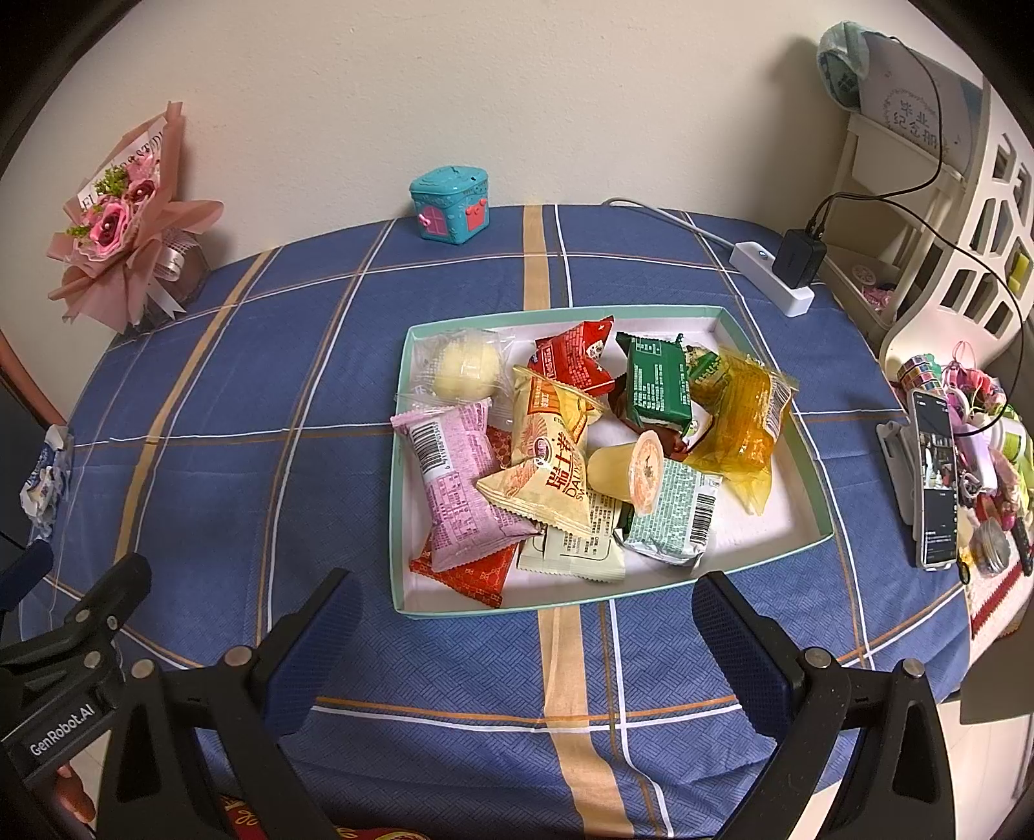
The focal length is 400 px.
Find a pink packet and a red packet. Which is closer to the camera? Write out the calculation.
Pink packet: pixel (472, 529), depth ≈ 21.2 cm
Red packet: pixel (569, 357), depth ≈ 26.9 cm
Depths: 21.2 < 26.9
Answer: pink packet
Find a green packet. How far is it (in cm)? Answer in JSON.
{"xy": [673, 535], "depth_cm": 22.1}
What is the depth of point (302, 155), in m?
0.38
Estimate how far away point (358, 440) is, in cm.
29.4
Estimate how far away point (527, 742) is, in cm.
18.2
